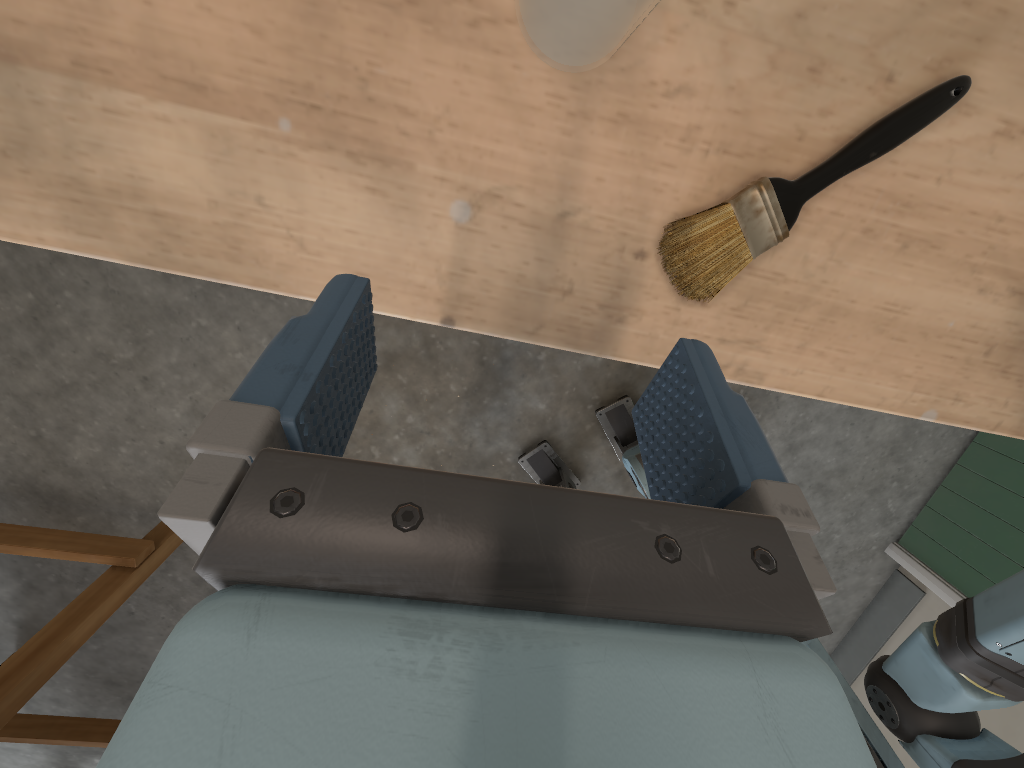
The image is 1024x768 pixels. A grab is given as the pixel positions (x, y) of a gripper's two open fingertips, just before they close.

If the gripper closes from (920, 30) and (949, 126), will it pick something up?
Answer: No

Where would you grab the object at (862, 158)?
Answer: [[750, 166], [771, 255]]

